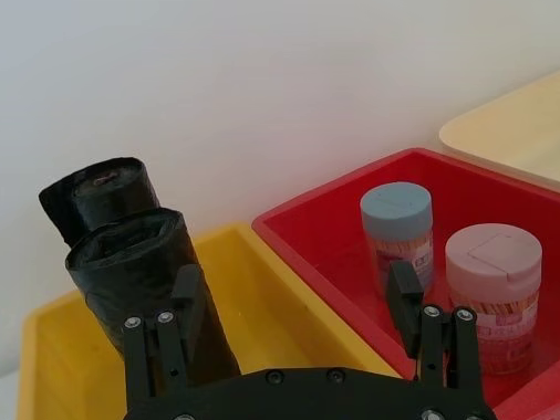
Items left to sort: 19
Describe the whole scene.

A black gripper reaches over a yellow bin and a red bin that sit side by side in front of a pale wall. Two black rolls that look like rolled plastic bags stand in the yellow bin, and two clear containers of toothpicks, one with a blue lid and one with a pink lid, are in the red bin. Part of a cream-coloured object shows at the right edge.

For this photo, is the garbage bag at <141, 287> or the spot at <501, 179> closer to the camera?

garbage bag at <141, 287>

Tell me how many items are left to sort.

19 items

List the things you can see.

Two black rolls, a yellow bin, a red bin, two toothpick containers with blue and pink lids, a cream-coloured object at the right edge, and a black gripper.

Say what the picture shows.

The picture shows a robot gripper above a yellow bin holding black rolls and a red bin holding two toothpick containers.

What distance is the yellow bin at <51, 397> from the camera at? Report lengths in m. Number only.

0.270

